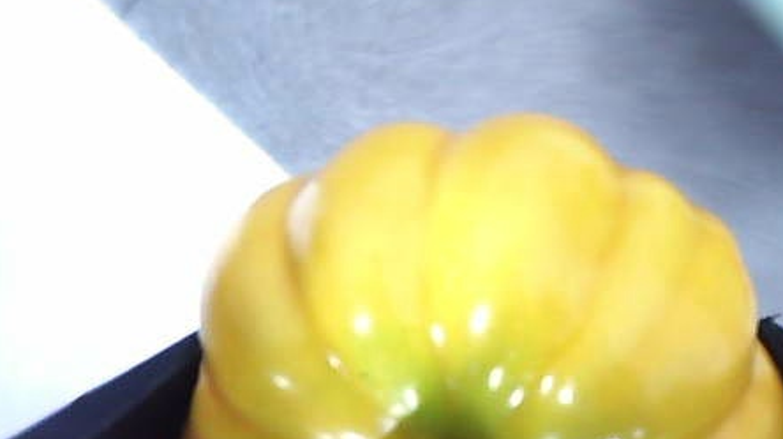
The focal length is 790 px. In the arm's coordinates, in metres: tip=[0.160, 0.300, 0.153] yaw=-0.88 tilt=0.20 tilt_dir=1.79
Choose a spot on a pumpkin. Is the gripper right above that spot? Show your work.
Pumpkin: at (485, 349)
Going straight down, the gripper lands at: (488, 352)
Offset right in the picture ≈ 0.005 m
Offset up in the picture ≈ 0.018 m
Picture right, in the arm's axes = (cos(yaw), sin(yaw)) = (cos(-0.88), sin(-0.88)) = (0.637, -0.771)
Picture up, in the arm's axes = (-sin(yaw), cos(yaw)) = (0.771, 0.637)
Move = offset right * picture right + offset up * picture up = 0.005 * (0.637, -0.771) + 0.018 * (0.771, 0.637) = (0.017, 0.008) m
Goal = tip + move = (0.160, 0.300) + (0.017, 0.008) = (0.177, 0.308) m
Distance to move = sqrt(0.017^2 + 0.008^2) = 0.019 m
Lined up (within 0.02 m)? 0.019 < 0.02, so yes
